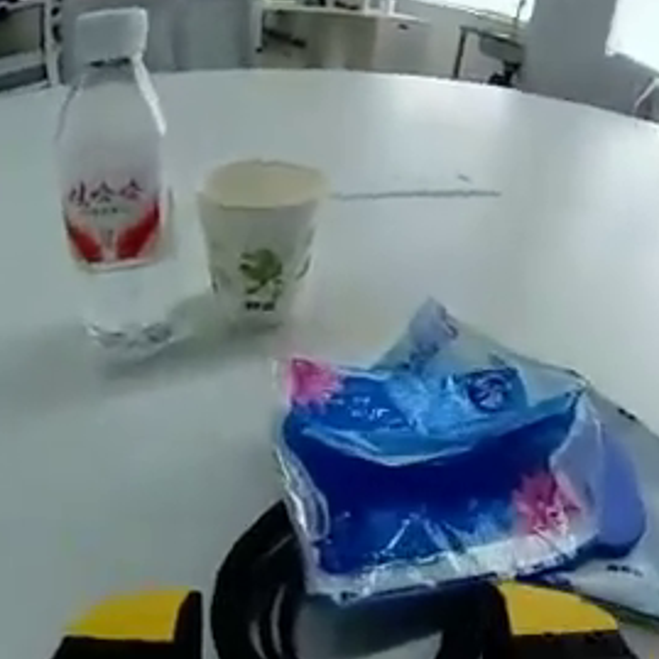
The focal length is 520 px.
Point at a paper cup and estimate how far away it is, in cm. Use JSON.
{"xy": [263, 229], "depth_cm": 24.7}
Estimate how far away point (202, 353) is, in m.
0.275
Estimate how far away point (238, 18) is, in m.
0.960
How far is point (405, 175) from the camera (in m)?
0.509
